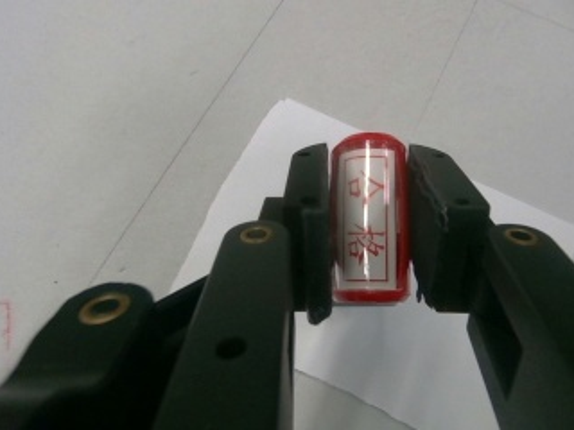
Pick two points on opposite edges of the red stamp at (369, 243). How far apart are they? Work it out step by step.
Real size ≈ 4.7 cm
Opposite edges: (368, 133), (371, 303)
Size in pixels = √((371 − 368)² + (303 − 133)²) = 170 px
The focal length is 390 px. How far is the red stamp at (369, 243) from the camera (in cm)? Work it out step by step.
Depth = focal length × real size ÷ size in pixels = 390 × 4.7 ÷ 170 = 10.8 cm
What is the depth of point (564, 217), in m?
0.17
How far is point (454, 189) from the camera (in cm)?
9.0
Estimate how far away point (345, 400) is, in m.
0.15
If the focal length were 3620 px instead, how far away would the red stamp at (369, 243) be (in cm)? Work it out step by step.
Depth = focal length × real size ÷ size in pixels = 3620 × 4.7 ÷ 170 = 100.1 cm
